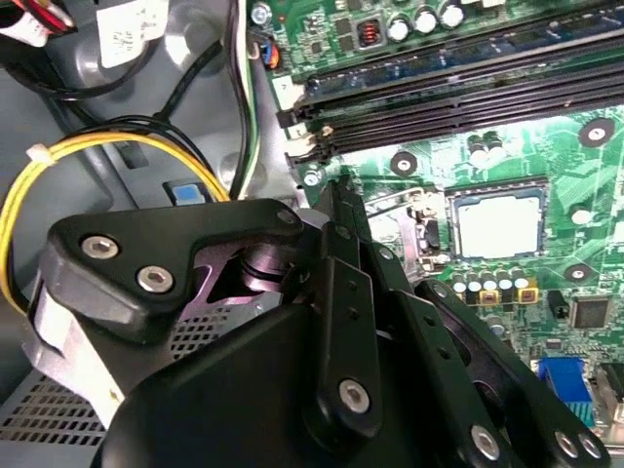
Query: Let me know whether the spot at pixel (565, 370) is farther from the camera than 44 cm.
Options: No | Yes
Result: No
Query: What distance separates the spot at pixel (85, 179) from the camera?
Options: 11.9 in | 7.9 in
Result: 7.9 in
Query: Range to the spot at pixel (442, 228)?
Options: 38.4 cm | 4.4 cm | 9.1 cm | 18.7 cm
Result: 18.7 cm
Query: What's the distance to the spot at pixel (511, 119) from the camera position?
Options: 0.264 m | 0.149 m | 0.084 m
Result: 0.149 m
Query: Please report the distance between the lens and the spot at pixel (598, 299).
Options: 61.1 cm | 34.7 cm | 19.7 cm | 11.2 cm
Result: 19.7 cm
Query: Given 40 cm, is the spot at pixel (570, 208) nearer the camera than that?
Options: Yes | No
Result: Yes
